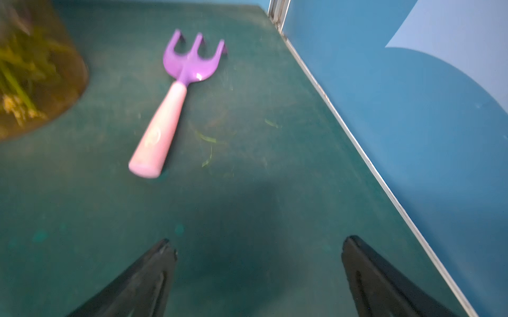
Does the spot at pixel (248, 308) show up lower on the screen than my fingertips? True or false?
true
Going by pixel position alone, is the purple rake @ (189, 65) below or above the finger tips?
above
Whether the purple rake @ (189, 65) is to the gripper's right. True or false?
false
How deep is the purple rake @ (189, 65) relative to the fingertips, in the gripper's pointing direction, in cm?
19.9 centimetres
